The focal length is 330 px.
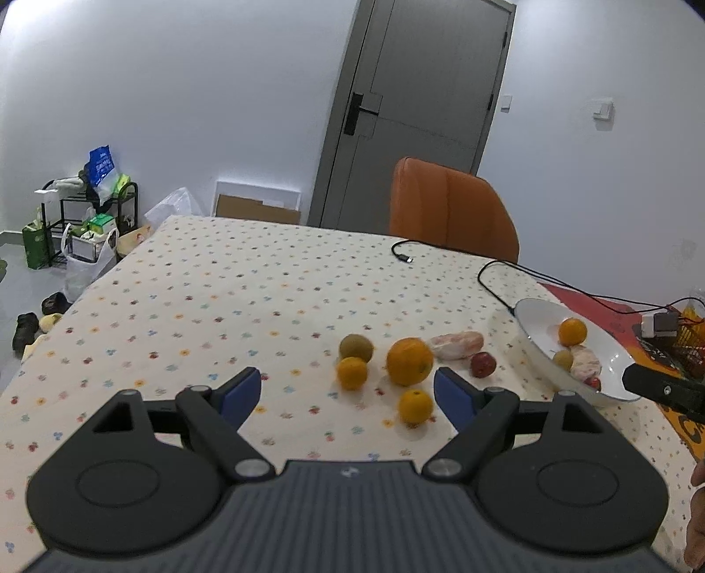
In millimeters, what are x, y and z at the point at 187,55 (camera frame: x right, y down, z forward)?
(-836, -1237, 1205)

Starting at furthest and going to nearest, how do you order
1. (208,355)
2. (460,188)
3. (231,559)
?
(460,188)
(208,355)
(231,559)

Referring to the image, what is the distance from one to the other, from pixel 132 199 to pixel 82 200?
0.33 meters

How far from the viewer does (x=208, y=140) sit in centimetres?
146.9

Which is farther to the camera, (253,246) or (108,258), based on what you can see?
(108,258)

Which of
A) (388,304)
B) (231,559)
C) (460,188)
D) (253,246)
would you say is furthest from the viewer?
(460,188)

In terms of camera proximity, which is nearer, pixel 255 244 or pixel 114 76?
pixel 255 244

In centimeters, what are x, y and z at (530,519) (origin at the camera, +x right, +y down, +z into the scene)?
(3.2, 3.9, 4.1)

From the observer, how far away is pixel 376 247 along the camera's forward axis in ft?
1.79

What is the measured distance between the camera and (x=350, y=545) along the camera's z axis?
0.132 ft

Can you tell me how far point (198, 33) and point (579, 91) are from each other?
6.007ft

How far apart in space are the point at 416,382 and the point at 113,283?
0.32 meters

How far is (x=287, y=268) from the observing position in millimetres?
405

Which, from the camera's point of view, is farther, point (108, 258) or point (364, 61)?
point (364, 61)

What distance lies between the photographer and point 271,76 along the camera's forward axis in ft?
4.47

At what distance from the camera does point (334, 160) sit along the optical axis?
63.94 inches

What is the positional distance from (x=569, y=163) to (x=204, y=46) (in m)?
1.81

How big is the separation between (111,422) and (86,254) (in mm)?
1668

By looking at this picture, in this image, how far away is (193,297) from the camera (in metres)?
0.30

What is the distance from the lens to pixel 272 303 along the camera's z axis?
0.33m

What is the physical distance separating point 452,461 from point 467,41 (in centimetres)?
206.1

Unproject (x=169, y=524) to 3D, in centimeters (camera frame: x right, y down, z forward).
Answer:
(-3.1, 3.9, 3.9)

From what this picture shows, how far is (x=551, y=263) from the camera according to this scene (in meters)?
1.17
